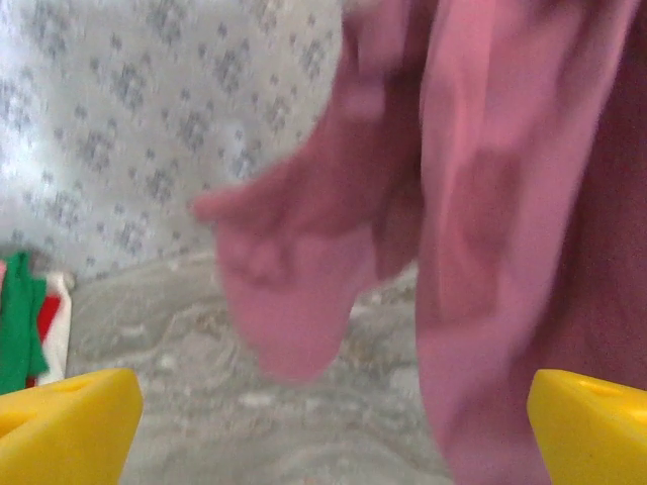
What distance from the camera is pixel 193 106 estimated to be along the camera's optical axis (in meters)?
0.491

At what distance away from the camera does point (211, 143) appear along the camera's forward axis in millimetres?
527

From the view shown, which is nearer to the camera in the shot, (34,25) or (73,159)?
(34,25)

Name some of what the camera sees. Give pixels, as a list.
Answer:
- cloth [485, 202]

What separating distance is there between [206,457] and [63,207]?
347 mm

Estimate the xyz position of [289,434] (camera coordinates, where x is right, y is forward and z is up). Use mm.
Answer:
(-35, 359, -175)

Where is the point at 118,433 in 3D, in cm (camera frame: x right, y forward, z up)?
(-4.6, 8.6, -4.2)

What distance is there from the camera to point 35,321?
429 mm

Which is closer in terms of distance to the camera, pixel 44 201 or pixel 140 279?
pixel 44 201

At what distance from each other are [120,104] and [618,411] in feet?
1.693

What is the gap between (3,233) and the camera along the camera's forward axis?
1.532 feet

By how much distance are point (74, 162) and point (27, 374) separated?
237 millimetres

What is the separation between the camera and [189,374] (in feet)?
1.350

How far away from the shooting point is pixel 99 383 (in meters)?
0.081

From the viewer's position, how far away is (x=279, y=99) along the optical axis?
53.7 centimetres

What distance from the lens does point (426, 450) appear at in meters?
0.346

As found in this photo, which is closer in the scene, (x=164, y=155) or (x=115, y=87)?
(x=115, y=87)

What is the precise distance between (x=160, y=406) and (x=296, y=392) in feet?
0.437
